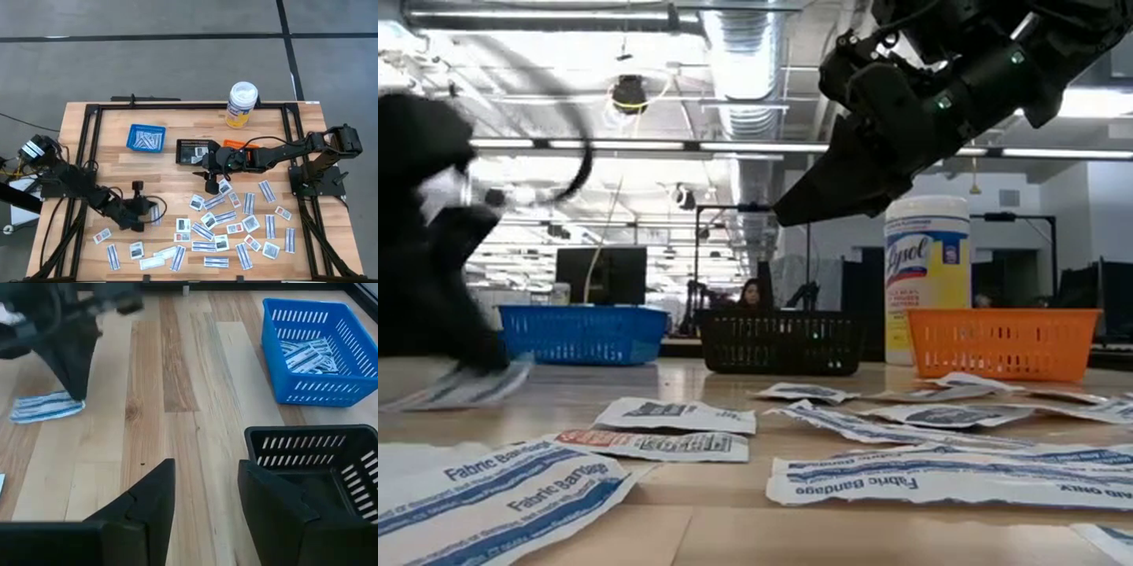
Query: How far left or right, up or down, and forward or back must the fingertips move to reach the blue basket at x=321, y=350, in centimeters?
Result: right by 17.4 centimeters / up by 2.9 centimeters / forward by 25.6 centimeters
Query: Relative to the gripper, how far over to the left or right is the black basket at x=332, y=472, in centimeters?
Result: right by 13.2 centimeters
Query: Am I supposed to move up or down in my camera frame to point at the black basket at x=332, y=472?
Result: down
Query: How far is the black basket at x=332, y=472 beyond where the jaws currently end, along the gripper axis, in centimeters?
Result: ~11.6 centimeters
